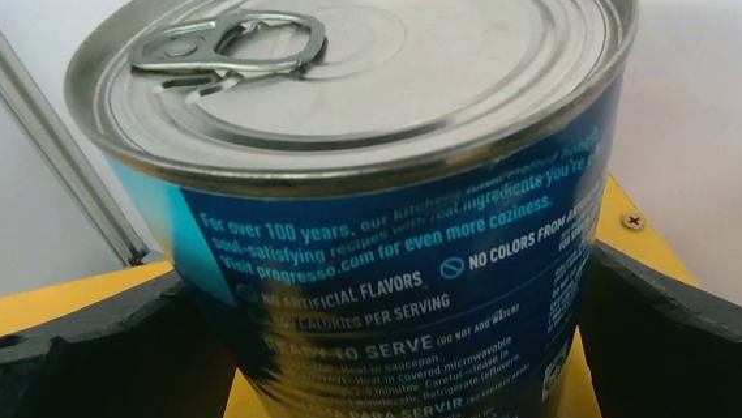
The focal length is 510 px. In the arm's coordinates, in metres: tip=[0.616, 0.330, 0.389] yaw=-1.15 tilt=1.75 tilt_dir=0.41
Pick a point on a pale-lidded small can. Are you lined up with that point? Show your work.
Pale-lidded small can: pixel (355, 124)
Going straight down, the gripper lands at: (412, 244)
Error right in the picture ≈ 0.002 m
Error up in the picture ≈ -0.052 m, ignoring height (the point only appears above the landing spot because of the viewpoint)
Picture right, in the arm's axes = (cos(yaw), sin(yaw)) = (cos(-1.15), sin(-1.15)) = (0.408, -0.913)
Picture up, in the arm's axes = (-sin(yaw), cos(yaw)) = (0.913, 0.408)
Move = error right × picture right + error up × picture up = 0.002 × (0.408, -0.913) + (-0.052) × (0.913, 0.408) = (-0.047, -0.023) m
New position = tip + move = (0.616, 0.330) + (-0.047, -0.023) = (0.569, 0.307) m
Length of the move = √((-0.047)² + (-0.023)²) = 0.052 m
Lined up (within 0.02 m)? 0.052 ≥ 0.02, so no
